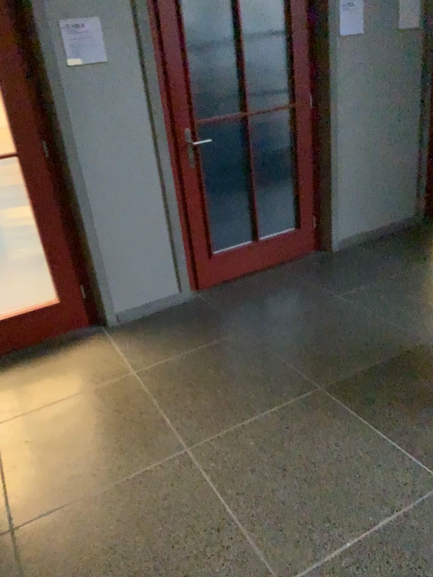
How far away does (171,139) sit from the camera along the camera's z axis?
296 centimetres

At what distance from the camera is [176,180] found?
10.1 feet

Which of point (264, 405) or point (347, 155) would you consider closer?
point (264, 405)

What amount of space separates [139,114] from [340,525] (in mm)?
2279

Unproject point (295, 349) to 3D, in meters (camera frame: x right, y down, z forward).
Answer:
(0.42, 0.36, 2.55)

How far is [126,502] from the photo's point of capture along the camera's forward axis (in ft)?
5.73

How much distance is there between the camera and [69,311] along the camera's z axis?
3012 millimetres

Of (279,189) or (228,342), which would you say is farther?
(279,189)

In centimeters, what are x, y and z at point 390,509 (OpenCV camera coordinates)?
(57, 75, 158)

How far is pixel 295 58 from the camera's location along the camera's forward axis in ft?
10.5

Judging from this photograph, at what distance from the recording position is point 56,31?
2430 millimetres

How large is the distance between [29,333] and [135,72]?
5.38 ft

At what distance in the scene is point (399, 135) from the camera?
3.80 m

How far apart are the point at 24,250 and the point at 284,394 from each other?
1665 millimetres

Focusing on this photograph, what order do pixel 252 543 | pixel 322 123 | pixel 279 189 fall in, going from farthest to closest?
pixel 279 189
pixel 322 123
pixel 252 543

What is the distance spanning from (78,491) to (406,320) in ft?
6.19

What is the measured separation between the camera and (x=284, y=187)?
378cm

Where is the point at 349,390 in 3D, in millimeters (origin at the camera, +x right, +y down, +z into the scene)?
(609, 489, 2188)

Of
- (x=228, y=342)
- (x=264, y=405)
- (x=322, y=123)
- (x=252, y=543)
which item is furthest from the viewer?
(x=322, y=123)

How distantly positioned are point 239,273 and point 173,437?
1.67m

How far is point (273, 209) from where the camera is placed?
378cm

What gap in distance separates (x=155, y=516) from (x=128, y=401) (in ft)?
2.33

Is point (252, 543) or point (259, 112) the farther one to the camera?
point (259, 112)
